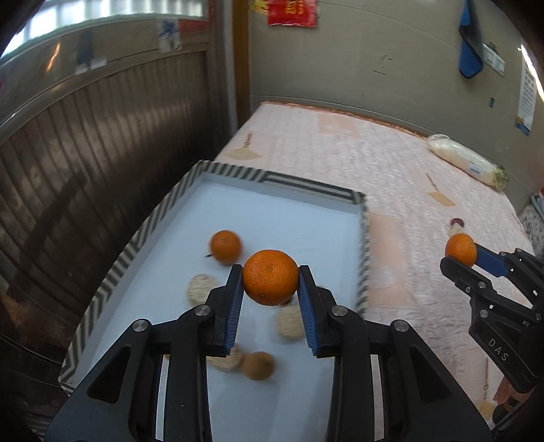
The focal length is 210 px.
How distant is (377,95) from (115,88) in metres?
0.779

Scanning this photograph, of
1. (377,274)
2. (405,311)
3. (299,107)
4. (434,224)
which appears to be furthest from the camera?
(299,107)

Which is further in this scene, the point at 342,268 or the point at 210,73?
the point at 210,73

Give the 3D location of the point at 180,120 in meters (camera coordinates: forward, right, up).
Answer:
(0.418, -0.208, 0.238)

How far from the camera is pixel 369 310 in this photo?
175 millimetres

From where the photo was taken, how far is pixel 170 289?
7.27 inches

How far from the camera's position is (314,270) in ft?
0.674

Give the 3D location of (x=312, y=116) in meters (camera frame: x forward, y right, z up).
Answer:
(0.502, 0.115, 0.282)

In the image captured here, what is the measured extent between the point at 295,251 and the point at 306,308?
0.135 metres

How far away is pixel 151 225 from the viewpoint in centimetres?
20.5

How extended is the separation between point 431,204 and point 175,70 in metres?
0.577

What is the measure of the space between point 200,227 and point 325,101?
67.9 cm

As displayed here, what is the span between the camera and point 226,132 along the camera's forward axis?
690 millimetres

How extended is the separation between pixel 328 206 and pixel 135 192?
33.8cm

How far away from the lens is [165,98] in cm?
34.4

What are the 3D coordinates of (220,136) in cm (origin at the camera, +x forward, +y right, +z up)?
(65.5, -16.4, 28.9)

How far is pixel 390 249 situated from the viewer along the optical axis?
0.224 metres

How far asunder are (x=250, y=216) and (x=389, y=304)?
18.8 cm

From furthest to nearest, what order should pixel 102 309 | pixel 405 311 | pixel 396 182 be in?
pixel 396 182
pixel 405 311
pixel 102 309

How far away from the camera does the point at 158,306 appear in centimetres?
17.2

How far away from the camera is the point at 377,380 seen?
0.414 feet

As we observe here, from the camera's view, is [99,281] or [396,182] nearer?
[99,281]

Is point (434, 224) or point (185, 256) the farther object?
point (434, 224)
